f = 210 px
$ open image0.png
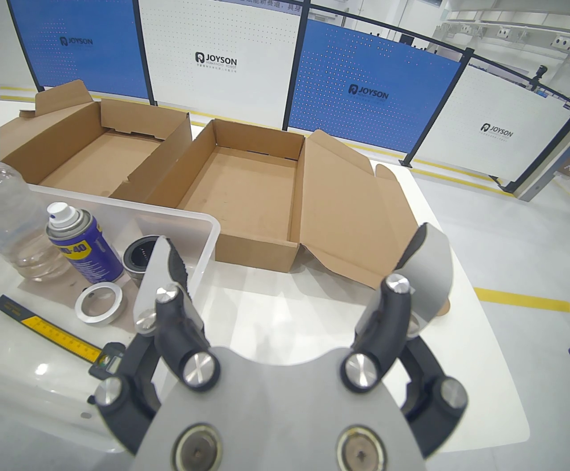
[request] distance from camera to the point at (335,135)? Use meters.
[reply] 2.36
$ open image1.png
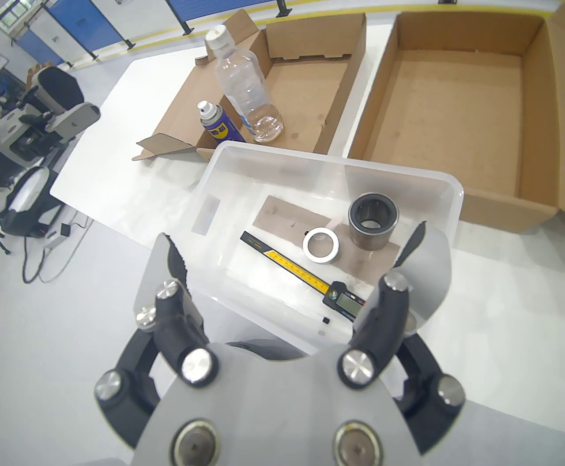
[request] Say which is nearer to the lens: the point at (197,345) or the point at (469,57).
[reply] point at (197,345)
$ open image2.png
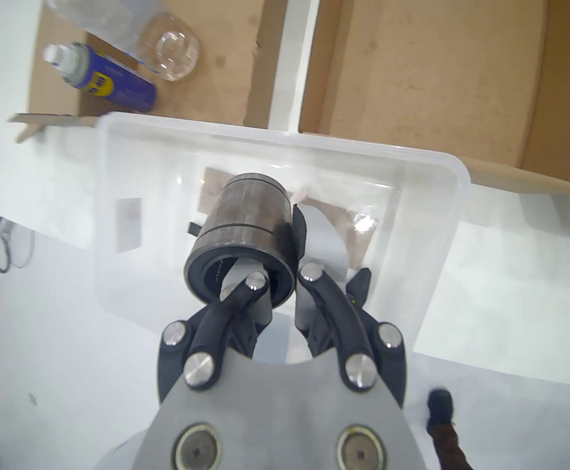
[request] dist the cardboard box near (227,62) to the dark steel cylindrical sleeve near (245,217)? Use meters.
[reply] 0.24
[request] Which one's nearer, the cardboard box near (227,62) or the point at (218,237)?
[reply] point at (218,237)
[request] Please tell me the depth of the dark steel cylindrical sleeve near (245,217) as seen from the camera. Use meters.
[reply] 0.11
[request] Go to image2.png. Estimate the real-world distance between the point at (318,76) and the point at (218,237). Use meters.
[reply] 0.18
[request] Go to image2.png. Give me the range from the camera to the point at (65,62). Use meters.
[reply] 0.17
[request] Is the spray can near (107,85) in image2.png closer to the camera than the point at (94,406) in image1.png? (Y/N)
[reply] Y
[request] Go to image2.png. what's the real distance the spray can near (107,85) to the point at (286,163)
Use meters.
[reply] 0.21
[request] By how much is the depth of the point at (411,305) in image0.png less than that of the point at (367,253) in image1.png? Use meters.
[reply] 0.20
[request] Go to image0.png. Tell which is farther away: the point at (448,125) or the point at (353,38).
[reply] point at (448,125)
